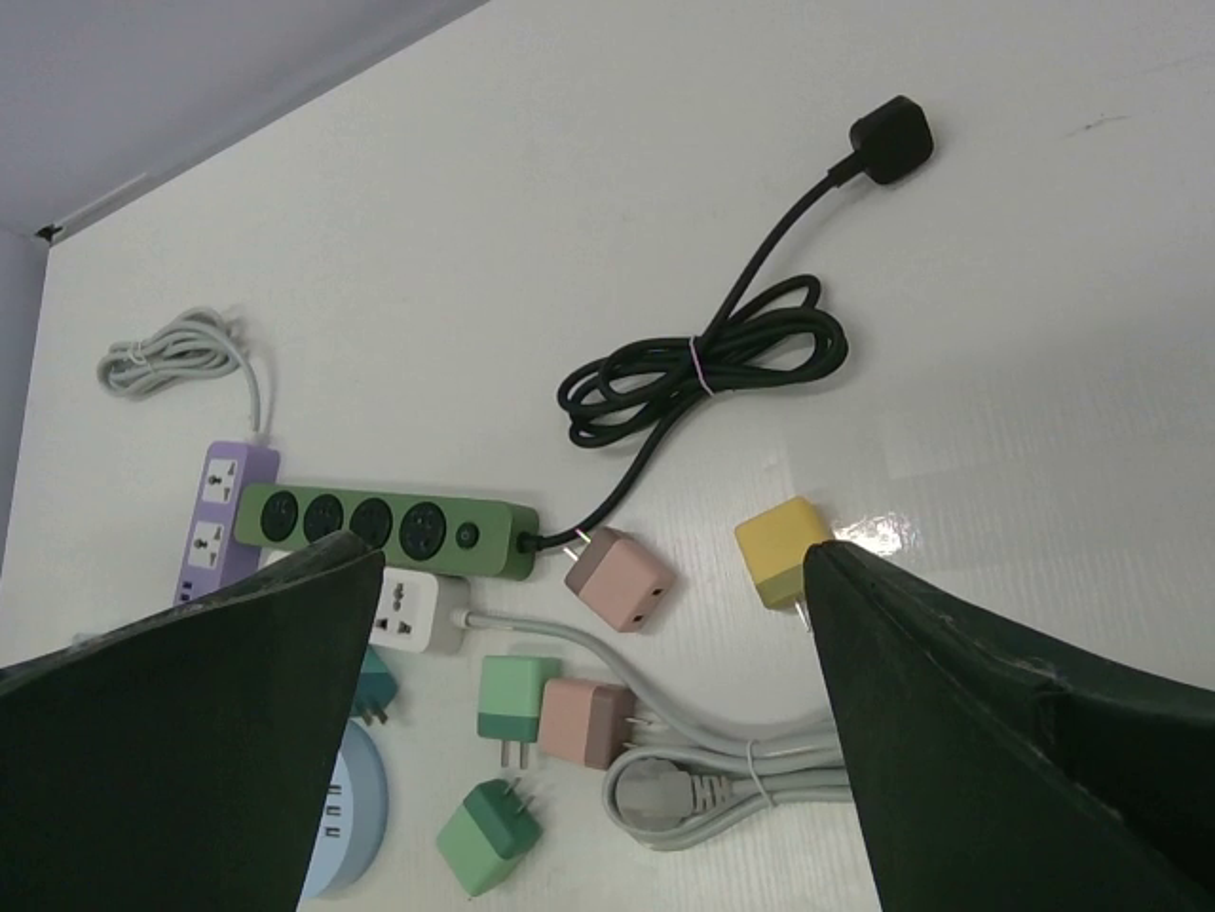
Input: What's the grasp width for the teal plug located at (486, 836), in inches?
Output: 2.1 in
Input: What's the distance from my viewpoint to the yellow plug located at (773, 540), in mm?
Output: 365 mm
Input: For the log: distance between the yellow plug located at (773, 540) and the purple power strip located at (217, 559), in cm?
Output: 41.4 cm
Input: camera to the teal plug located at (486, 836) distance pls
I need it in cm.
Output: 40.2 cm
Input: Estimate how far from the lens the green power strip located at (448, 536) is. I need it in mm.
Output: 455 mm
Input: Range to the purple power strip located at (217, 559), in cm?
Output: 54.9 cm
